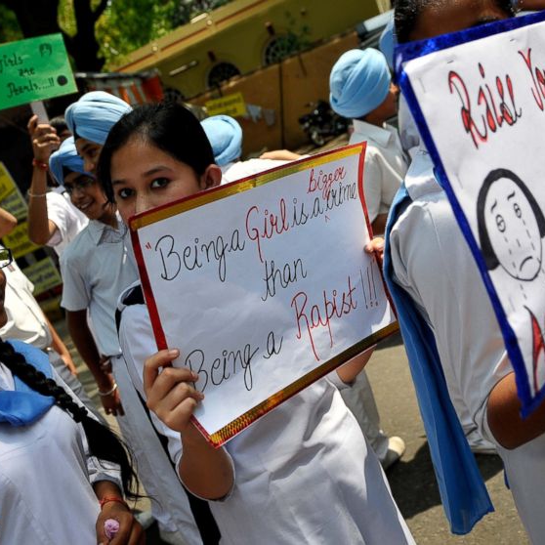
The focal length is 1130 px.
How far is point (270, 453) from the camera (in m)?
1.766
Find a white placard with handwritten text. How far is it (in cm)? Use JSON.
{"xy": [264, 285], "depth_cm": 173.0}
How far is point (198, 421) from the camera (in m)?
1.635
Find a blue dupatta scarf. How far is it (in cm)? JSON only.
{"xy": [436, 403], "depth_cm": 174.9}
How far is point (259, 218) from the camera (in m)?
1.738
